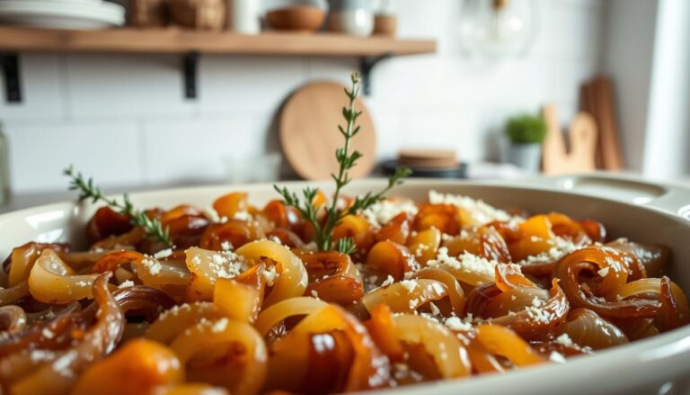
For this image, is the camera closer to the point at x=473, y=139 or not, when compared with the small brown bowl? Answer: No.
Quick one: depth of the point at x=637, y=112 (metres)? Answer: 3.15 m.
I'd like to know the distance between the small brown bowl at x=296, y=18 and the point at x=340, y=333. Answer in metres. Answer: 1.36 m.
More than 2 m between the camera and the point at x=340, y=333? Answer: No.
